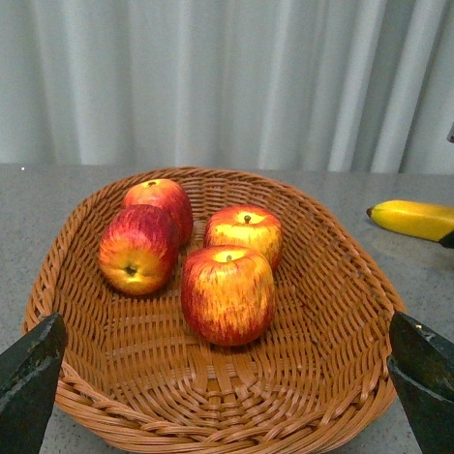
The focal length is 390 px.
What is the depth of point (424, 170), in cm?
66.7
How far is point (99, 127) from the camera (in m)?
0.635
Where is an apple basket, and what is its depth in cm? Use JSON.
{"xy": [332, 290], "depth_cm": 29.8}
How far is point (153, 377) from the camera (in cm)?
25.7
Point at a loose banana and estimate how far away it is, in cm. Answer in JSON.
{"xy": [419, 219], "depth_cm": 44.2}
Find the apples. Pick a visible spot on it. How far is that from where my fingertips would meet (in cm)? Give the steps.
Where the fingertips would meet: pixel (220, 319), depth ≈ 10.2 cm
Apples: pixel (227, 295), depth ≈ 25.4 cm
Forward = object depth − fingertip depth = 25.4 − 10.2 = 15.2 cm
Right of the fingertips ≈ 1.8 cm
Down from the fingertips ≈ 1.6 cm
Straight-line distance = √(forward² + right² + down²) = √(15.2² + 1.8² + 1.6²) = 15.4 cm
